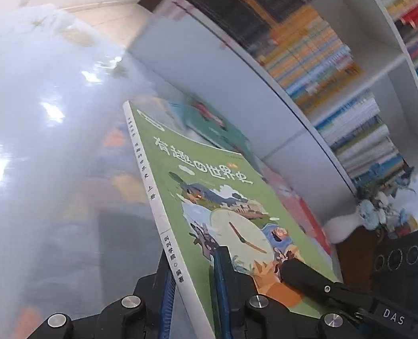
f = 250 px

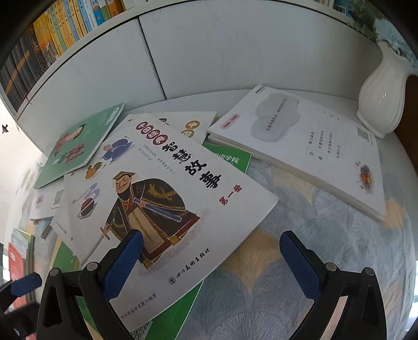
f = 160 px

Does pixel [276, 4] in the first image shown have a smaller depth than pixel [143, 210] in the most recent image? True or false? false
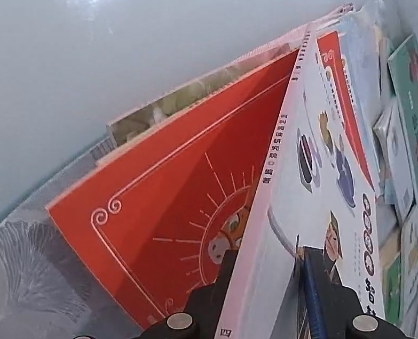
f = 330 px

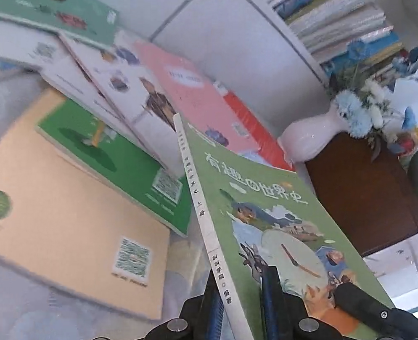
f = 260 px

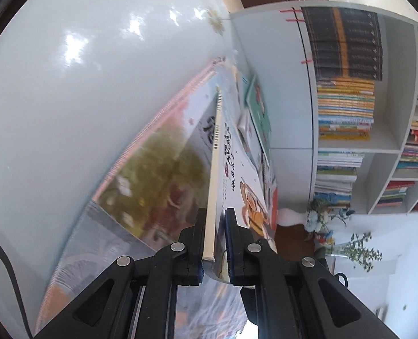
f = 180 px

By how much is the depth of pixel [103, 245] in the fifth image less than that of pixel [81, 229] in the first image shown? 10.0 cm
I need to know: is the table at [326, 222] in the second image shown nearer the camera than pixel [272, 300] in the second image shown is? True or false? false
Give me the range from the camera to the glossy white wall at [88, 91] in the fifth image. about 10.0 cm
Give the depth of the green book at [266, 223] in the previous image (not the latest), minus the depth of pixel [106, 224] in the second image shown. 5.0 cm
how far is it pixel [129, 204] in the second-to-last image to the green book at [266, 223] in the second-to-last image about 11.3 cm
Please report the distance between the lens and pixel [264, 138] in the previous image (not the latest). about 51.2 cm
